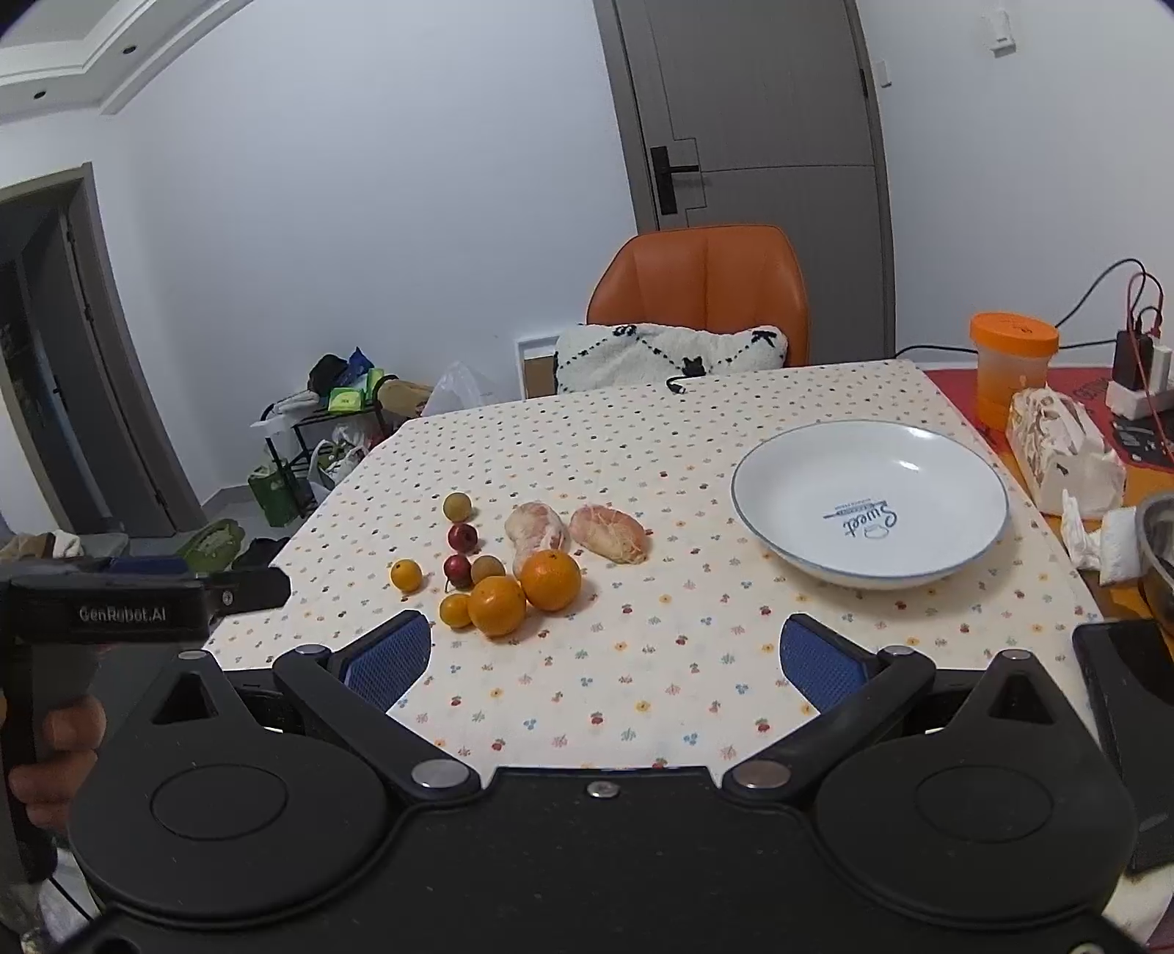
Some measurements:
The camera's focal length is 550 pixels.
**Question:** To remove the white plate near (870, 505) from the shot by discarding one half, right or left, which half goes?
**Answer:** right

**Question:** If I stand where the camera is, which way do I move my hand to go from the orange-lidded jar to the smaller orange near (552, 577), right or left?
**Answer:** left

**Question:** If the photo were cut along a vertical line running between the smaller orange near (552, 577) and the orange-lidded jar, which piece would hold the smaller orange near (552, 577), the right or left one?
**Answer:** left

